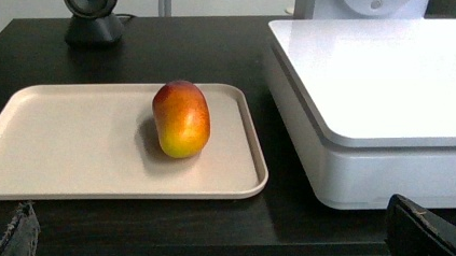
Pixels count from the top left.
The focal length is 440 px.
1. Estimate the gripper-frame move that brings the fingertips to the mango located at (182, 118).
right: 0.6 centimeters, then down: 16.0 centimeters, then forward: 30.2 centimeters
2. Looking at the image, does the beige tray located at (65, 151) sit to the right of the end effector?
no
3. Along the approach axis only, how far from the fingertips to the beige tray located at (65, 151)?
about 31.6 centimeters
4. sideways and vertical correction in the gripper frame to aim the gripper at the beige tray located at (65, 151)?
left: 12.3 centimeters, then down: 21.0 centimeters
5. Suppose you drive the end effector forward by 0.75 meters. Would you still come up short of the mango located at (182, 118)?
no
